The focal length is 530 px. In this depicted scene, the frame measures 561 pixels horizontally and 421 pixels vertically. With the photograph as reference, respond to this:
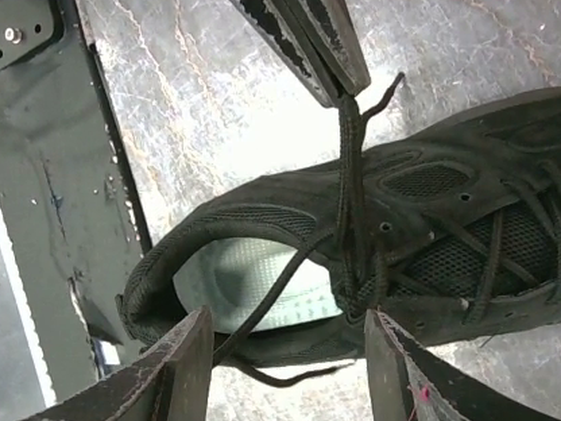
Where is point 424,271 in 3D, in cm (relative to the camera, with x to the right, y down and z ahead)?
(4.9, 2.1, 17.9)

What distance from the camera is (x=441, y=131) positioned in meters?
0.22

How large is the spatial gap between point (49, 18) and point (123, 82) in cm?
7.0

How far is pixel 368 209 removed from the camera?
0.631 feet

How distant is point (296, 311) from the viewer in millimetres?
254

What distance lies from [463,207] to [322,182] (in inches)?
2.24

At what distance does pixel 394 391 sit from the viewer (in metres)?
0.10

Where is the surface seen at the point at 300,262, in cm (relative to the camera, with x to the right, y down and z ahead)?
(0.7, 1.9, 19.6)

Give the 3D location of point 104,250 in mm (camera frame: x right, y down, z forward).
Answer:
(-121, 28, 364)

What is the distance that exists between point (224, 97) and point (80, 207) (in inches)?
5.22

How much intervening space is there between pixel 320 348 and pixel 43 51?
0.30 meters

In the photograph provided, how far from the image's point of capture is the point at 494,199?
0.18 m

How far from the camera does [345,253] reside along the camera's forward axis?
18.0 cm

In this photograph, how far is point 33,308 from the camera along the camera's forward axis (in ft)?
1.28

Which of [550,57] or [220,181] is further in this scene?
[220,181]

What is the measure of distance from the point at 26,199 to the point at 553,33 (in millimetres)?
353

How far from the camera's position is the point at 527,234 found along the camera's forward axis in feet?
0.59

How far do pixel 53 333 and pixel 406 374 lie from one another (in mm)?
350

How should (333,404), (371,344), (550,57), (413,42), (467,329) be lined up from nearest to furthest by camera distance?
(371,344) → (467,329) → (550,57) → (413,42) → (333,404)

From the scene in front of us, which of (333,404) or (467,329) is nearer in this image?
(467,329)

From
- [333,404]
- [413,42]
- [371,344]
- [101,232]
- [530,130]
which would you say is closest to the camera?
[371,344]

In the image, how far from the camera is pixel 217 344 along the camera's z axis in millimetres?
220

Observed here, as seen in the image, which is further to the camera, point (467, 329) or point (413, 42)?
point (413, 42)
